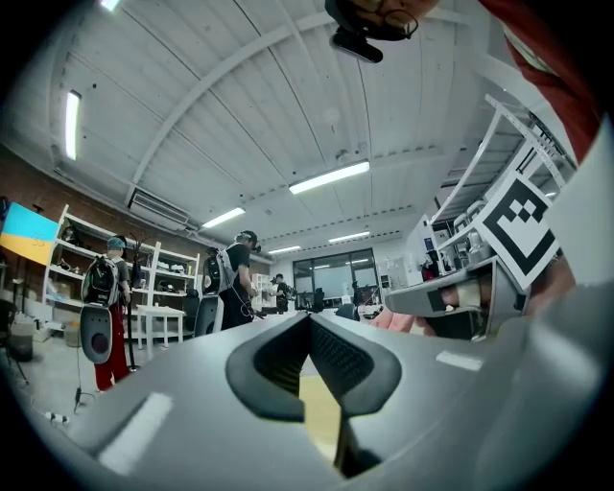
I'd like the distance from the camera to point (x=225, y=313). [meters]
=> 1.12 metres
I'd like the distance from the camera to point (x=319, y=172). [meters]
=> 2.25 metres
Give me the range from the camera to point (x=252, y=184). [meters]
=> 2.33 metres
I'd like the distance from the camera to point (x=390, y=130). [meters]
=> 1.58 metres
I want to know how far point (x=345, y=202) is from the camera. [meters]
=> 3.06 metres
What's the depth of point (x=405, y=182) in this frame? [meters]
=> 2.54 metres
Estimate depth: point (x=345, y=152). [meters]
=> 1.94 metres
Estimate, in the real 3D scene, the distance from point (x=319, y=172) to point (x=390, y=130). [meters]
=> 1.25 metres
